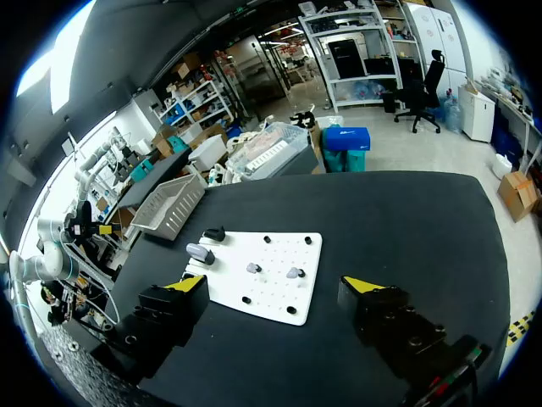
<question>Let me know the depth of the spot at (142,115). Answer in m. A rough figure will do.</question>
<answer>3.33 metres.</answer>
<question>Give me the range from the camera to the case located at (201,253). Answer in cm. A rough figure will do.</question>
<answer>32 centimetres.</answer>
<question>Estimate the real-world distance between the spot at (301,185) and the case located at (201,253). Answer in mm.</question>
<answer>273 millimetres.</answer>
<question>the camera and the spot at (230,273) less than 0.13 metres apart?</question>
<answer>No.</answer>
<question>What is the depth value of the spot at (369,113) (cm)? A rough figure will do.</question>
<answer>217 centimetres.</answer>
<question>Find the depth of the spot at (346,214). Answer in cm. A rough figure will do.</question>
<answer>32 centimetres.</answer>
